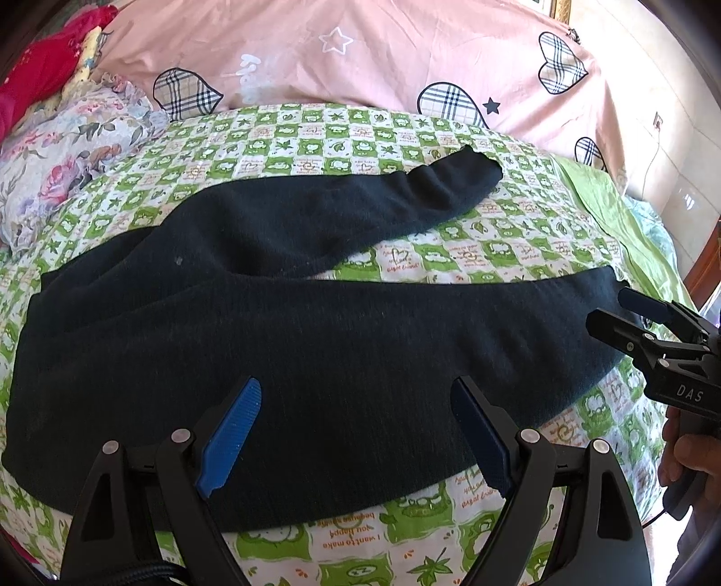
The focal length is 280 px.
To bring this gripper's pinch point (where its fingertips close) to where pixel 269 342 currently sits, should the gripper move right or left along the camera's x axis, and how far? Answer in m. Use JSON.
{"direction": "left", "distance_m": 0.054}

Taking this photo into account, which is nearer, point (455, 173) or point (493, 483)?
point (493, 483)

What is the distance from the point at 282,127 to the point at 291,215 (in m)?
0.24

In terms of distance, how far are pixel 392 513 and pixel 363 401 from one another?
71mm

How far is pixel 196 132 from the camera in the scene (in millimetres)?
368

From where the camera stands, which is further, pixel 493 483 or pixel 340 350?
pixel 340 350

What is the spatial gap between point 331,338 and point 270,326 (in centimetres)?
4.2

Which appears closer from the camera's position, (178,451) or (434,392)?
(178,451)

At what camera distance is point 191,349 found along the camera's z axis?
15.5 cm

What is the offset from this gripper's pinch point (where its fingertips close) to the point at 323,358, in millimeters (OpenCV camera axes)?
(-20, 0, 42)

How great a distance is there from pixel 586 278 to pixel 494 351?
214 millimetres

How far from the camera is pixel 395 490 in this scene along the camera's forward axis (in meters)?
0.13

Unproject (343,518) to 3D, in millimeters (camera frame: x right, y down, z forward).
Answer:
(-6, 115, 116)

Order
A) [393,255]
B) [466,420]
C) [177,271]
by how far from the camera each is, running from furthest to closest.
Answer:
[393,255], [177,271], [466,420]

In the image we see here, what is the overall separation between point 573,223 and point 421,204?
313 mm

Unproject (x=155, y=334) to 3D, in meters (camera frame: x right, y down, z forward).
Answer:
(-0.136, 0.022, 0.154)

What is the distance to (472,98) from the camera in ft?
1.43

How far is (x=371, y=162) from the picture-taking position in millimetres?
382

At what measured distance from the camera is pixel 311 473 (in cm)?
12.7

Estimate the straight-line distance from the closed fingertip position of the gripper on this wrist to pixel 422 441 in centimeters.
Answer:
6.4

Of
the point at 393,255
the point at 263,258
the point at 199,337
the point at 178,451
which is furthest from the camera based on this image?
the point at 393,255

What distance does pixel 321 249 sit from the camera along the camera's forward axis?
25.9cm

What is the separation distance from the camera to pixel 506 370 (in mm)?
187

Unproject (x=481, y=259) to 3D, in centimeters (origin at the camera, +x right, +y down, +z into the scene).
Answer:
(14.3, -4.9, 28.9)

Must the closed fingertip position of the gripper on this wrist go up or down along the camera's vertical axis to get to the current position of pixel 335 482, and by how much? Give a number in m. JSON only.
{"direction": "down", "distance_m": 0.061}

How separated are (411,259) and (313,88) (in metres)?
0.40

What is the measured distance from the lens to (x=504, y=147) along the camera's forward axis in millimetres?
448
